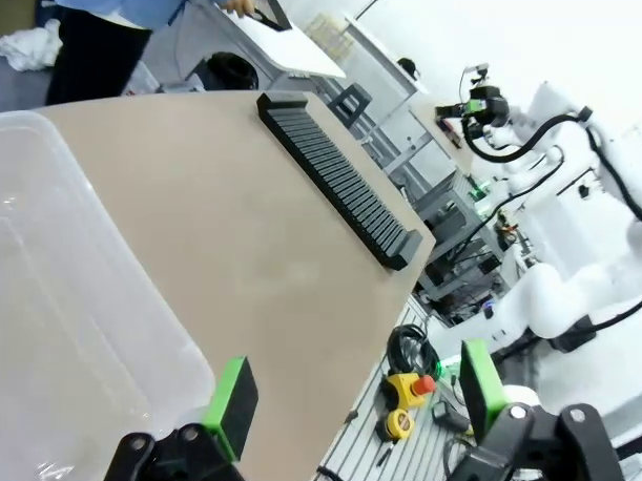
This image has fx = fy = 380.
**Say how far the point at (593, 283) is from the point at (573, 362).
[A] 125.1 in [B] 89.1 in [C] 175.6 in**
[A]

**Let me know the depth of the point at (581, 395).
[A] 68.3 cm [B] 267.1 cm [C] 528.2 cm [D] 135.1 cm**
[B]

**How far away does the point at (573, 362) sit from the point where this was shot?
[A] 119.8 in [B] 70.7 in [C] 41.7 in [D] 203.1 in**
[A]

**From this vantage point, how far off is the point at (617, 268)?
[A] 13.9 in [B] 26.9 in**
[B]

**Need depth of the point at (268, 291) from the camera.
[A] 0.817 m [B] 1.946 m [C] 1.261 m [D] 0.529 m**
[D]

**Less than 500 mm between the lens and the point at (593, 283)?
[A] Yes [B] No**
[B]

